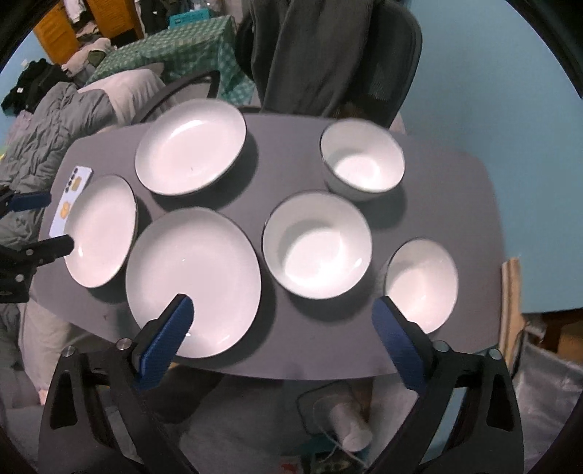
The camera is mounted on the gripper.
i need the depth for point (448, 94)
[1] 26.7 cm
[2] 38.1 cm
[2] 38.1 cm
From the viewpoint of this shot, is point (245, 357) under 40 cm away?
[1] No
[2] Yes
[2] Yes
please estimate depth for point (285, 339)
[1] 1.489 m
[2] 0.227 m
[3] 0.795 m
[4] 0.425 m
[2] 0.227 m
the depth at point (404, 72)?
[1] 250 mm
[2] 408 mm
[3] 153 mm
[1] 250 mm
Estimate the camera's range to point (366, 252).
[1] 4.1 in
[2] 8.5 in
[2] 8.5 in
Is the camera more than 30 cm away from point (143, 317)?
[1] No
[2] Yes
[1] No
